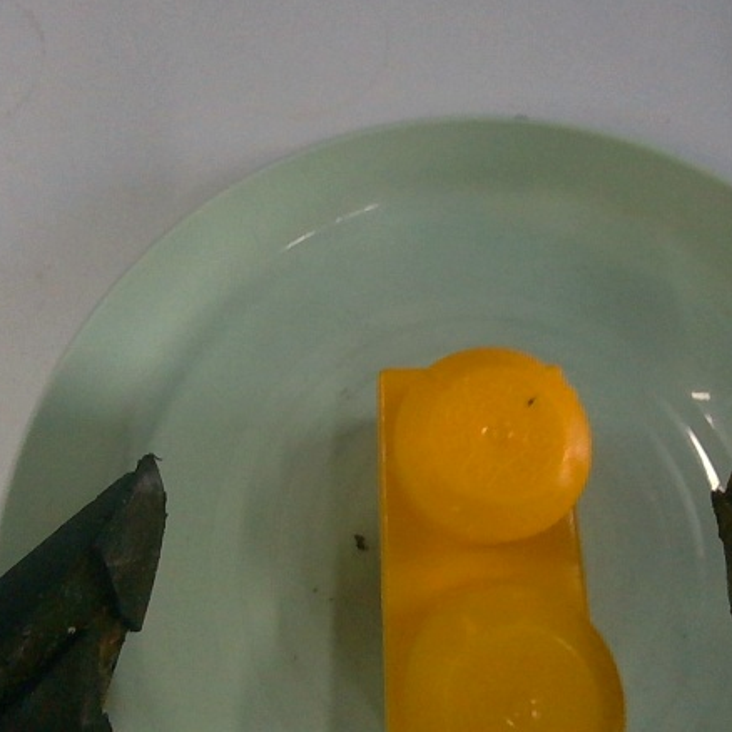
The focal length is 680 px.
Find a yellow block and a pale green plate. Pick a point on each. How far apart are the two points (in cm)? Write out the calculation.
Yellow block: pixel (488, 550), depth ≈ 9.3 cm
Pale green plate: pixel (248, 313), depth ≈ 15.2 cm
Difference in the image plane ≈ 5.7 cm
Depth difference = 15.2 − 9.3 = 5.9 cm
Total distance = √(difference in the image plane² + depth difference²) = √(5.7² + 5.9²) = 8.2 cm
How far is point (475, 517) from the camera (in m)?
0.09
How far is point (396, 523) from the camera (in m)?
0.09
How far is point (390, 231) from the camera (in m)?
0.16
